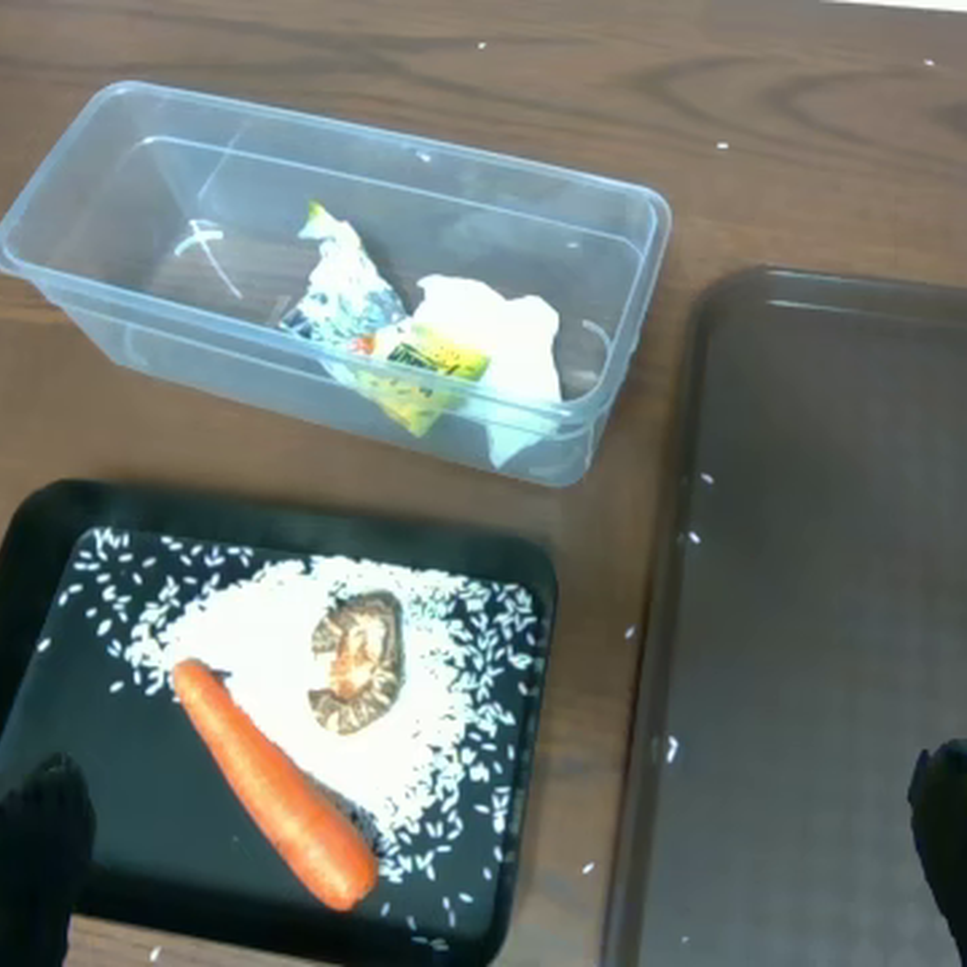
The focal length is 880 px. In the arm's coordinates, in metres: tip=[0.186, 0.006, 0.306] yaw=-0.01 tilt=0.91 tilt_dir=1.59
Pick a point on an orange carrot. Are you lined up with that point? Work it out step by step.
Orange carrot: pixel (310, 831)
Spot straight below the gripper: (527, 875)
Error right in the image ≈ -0.091 m
Error up in the image ≈ 0.015 m
Image right, in the arm's axes = (cos(yaw), sin(yaw)) = (cos(-0.01), sin(-0.01)) = (1.000, -0.010)
Image up, in the arm's axes = (-sin(yaw), cos(yaw)) = (0.010, 1.000)
Move = error right × image right + error up × image up = -0.091 × (1.000, -0.010) + 0.015 × (0.010, 1.000) = (-0.091, 0.016) m
Target = tip + move = (0.186, 0.006) + (-0.091, 0.016) = (0.095, 0.022) m
Distance to move = √((-0.091)² + 0.016²) = 0.092 m
Lined up (within 0.02 m)? 0.092 ≥ 0.02, so no
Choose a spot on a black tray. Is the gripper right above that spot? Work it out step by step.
Black tray: pixel (189, 874)
Spot straight below the gripper: (527, 875)
Error right in the image ≈ -0.150 m
Error up in the image ≈ -0.001 m
Image right, in the arm's axes = (cos(yaw), sin(yaw)) = (cos(-0.01), sin(-0.01)) = (1.000, -0.010)
Image up, in the arm's axes = (-sin(yaw), cos(yaw)) = (0.010, 1.000)
Move = error right × image right + error up × image up = -0.150 × (1.000, -0.010) + (-0.001) × (0.010, 1.000) = (-0.150, 0.001) m
Target = tip + move = (0.186, 0.006) + (-0.150, 0.001) = (0.036, 0.007) m
Distance to move = √((-0.150)² + 0.001²) = 0.150 m
Lined up (within 0.02 m)? 0.150 ≥ 0.02, so no
